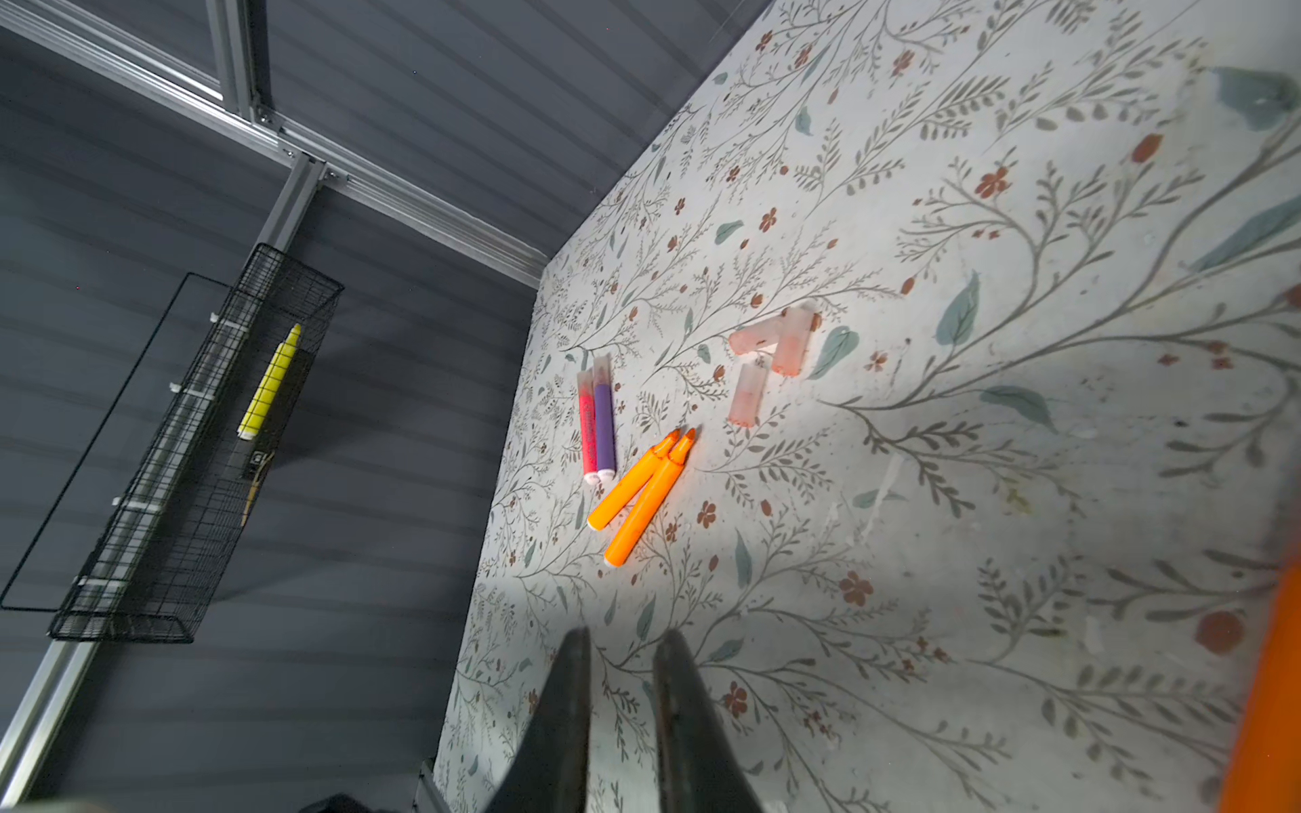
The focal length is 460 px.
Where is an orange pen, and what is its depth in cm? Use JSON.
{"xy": [657, 489], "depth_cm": 32.9}
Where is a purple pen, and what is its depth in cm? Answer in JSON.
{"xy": [603, 360], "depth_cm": 48.2}
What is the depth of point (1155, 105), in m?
0.165
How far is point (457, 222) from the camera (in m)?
0.781
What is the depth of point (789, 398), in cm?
26.7
